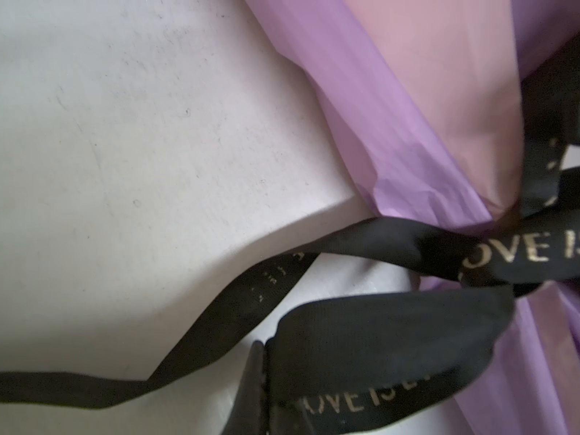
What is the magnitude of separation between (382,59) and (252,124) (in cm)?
6.8

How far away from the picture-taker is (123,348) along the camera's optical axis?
0.319ft

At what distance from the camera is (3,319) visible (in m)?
0.09

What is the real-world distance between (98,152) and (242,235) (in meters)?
0.08

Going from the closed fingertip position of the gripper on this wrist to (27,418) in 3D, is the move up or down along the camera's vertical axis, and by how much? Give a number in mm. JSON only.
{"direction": "down", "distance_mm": 20}

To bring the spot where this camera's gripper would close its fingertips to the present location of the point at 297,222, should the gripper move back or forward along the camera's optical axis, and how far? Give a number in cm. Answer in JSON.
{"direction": "forward", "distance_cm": 3.6}

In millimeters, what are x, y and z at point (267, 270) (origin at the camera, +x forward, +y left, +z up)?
(112, 11, -23)

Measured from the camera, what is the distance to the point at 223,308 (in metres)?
0.11

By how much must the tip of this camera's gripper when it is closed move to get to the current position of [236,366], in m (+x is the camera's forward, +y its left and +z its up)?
(0.018, 0.016, -0.014)

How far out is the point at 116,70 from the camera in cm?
11.7

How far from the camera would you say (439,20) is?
9.6 cm

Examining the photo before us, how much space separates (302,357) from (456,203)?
0.08m

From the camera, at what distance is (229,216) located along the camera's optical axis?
0.393 ft

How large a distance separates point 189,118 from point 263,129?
0.04 meters

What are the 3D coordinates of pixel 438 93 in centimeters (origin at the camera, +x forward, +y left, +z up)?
(10.0, -5.7, 4.5)

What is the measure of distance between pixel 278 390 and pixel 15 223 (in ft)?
0.40

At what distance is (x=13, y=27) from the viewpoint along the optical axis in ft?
0.35

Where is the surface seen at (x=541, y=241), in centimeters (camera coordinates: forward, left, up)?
(9.5, -8.9, -0.8)

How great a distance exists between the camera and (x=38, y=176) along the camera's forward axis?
9.7 cm

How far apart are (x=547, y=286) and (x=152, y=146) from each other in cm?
17.4

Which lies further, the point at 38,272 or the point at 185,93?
the point at 185,93

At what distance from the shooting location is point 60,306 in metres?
0.09

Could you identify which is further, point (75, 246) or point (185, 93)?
point (185, 93)

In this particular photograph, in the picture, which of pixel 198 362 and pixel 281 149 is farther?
pixel 281 149

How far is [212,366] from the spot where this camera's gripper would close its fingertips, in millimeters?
33
